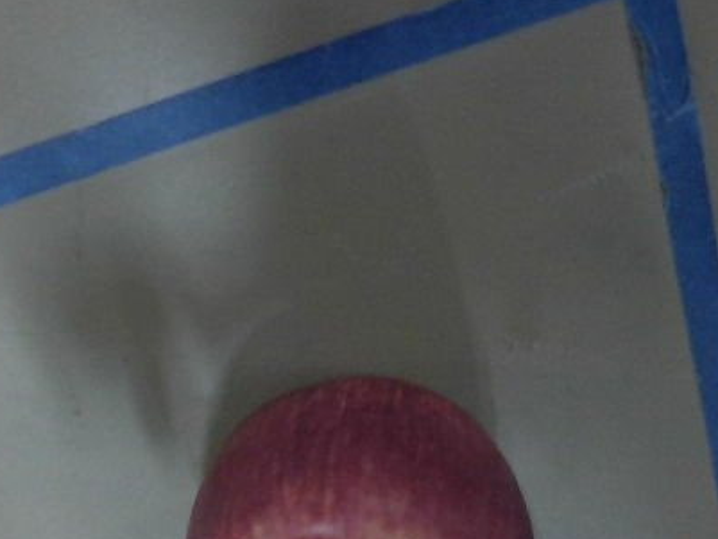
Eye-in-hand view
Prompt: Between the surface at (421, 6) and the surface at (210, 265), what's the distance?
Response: roughly 6.7 cm

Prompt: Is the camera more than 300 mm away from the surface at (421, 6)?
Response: No

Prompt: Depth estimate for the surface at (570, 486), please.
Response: 19.7 cm or so.

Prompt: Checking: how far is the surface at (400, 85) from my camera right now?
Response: It's about 17.0 cm away.

